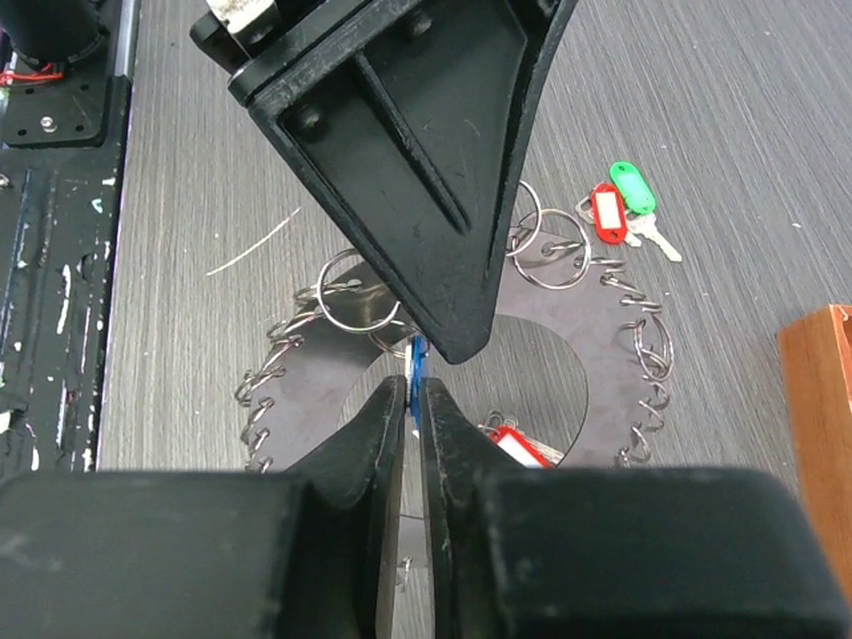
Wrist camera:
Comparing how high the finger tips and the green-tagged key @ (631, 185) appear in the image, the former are lower.
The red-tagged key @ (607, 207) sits 28.8cm from the gripper's fingertips.
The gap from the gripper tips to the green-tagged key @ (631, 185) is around 31.2cm.
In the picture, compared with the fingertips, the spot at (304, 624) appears lower.
